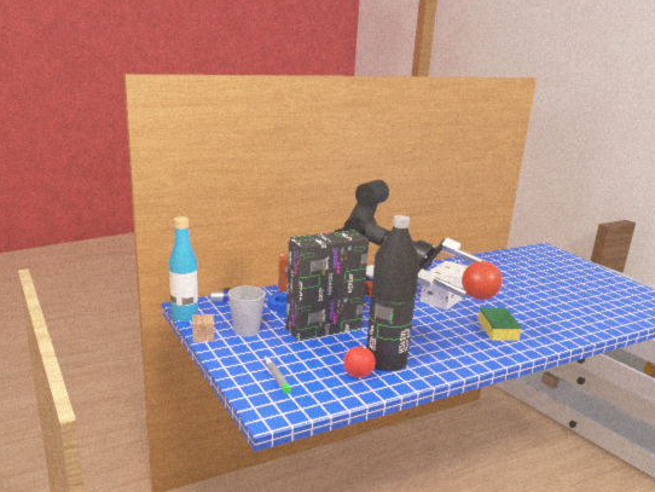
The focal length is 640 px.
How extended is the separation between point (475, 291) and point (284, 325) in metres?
0.43

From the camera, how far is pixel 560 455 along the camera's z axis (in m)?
2.21

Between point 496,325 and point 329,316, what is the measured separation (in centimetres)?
37.6

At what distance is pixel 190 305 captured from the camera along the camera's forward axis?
143.6cm

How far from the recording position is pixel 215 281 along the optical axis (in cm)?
178.0

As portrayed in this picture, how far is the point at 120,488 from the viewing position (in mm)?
1932

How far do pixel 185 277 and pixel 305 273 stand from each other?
274mm

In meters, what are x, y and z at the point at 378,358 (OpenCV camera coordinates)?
(0.103, 0.226, 1.282)

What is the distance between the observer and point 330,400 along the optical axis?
1.18 meters

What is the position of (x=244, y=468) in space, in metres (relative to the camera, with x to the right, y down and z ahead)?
(-0.269, 0.721, 2.051)

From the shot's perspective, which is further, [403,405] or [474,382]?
[474,382]

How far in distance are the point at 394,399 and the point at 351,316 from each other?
280mm

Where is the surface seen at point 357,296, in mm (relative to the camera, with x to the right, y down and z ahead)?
(66, 113, 1420)

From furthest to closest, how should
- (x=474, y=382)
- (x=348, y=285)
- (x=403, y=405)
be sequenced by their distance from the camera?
(x=348, y=285), (x=474, y=382), (x=403, y=405)

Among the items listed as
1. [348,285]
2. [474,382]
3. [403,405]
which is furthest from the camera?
[348,285]

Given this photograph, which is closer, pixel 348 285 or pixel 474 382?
pixel 474 382

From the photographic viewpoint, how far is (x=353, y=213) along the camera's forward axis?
1477mm

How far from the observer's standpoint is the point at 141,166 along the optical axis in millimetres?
1582

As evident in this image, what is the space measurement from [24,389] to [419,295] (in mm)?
1621

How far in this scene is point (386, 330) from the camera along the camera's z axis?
125.7 cm

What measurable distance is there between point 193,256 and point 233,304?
0.15m

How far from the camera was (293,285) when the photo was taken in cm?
137.4
